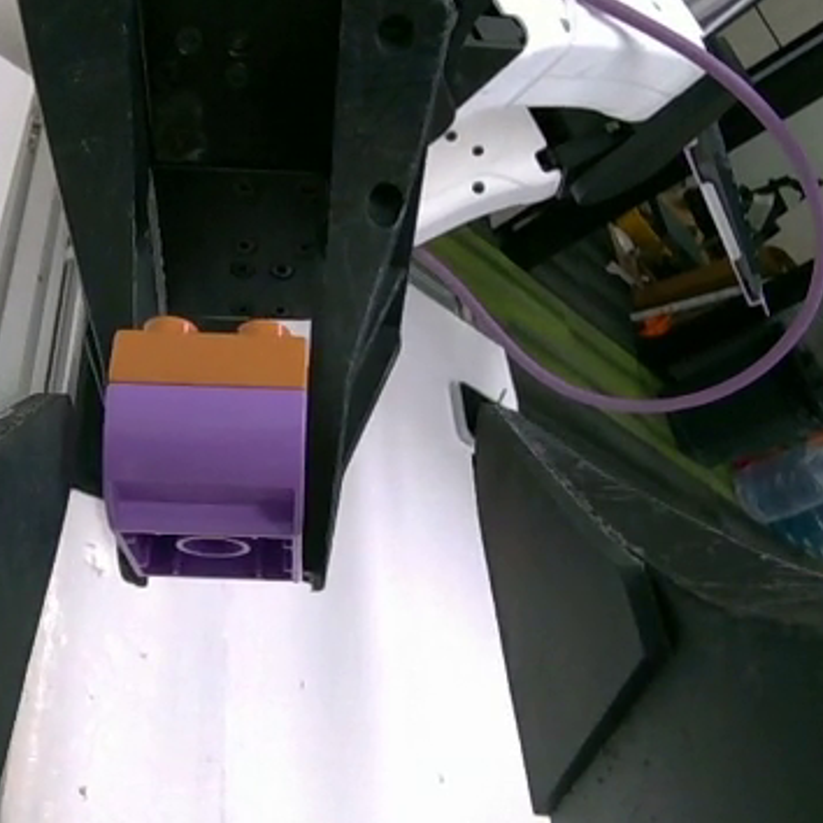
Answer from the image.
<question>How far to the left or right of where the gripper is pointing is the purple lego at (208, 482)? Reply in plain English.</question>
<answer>The lateral offset of the purple lego at (208, 482) from the gripper fingertips is 9 mm to the left.</answer>
